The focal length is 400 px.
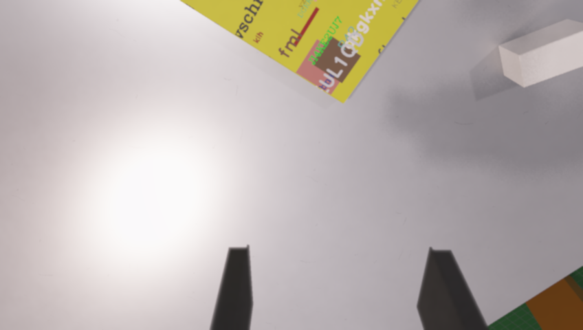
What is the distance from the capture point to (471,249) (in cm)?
40.1

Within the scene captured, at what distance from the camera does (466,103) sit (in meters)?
0.33

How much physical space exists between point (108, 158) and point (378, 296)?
0.31 metres

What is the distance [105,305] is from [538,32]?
49.5cm

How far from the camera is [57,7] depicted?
0.31 meters

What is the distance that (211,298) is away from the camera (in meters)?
0.44

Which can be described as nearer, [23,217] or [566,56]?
[566,56]

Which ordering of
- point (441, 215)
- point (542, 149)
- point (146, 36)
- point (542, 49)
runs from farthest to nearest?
point (441, 215) > point (542, 149) > point (146, 36) > point (542, 49)

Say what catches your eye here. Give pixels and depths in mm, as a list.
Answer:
- block (543, 53): 277 mm

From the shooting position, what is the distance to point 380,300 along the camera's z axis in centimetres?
43.7

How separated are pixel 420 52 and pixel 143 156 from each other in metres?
0.25

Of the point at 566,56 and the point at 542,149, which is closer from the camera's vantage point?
the point at 566,56

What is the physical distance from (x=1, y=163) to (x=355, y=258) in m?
0.35

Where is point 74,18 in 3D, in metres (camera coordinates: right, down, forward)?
(-0.167, -0.112, 0.309)

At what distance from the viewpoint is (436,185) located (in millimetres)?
368

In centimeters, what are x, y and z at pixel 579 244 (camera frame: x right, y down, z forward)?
(28.2, 7.8, 39.4)

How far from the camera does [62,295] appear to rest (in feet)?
1.47

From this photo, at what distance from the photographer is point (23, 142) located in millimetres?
360
